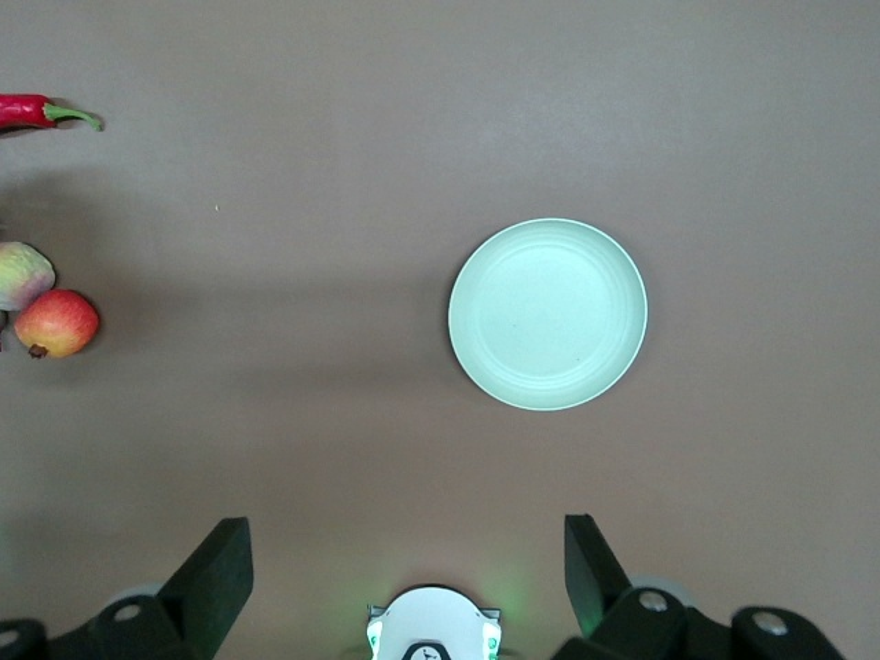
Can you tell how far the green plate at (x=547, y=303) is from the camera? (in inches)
I'd estimate 24.3 inches.
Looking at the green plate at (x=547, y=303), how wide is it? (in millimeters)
Just about 223 millimeters.
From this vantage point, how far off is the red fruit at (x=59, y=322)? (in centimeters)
Approximately 59.6 centimeters.
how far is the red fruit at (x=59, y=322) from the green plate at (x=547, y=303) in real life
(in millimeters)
They're about 556 millimeters apart.
